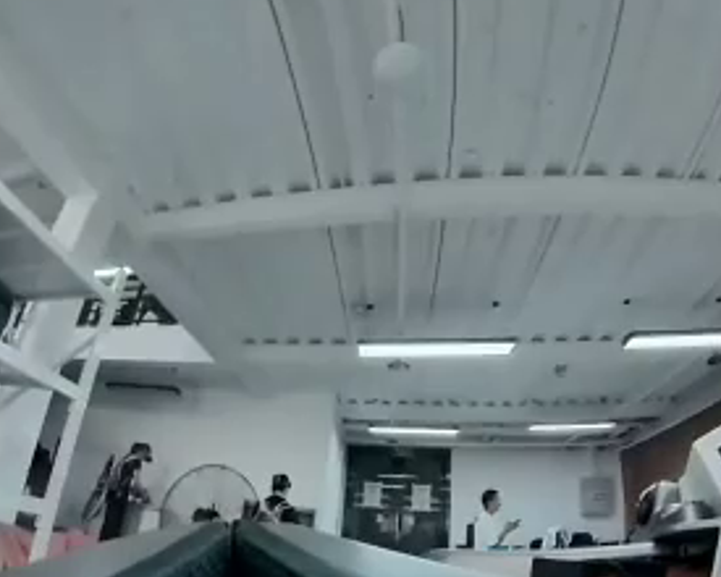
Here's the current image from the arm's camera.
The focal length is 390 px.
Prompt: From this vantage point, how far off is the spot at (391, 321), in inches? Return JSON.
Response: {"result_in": 149.7}

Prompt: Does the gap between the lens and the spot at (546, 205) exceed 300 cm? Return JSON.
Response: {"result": false}

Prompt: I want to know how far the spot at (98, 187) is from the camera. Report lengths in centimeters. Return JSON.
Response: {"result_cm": 198.3}

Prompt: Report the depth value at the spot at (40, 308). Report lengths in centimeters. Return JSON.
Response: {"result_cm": 149.3}

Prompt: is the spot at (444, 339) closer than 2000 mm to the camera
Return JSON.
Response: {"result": false}

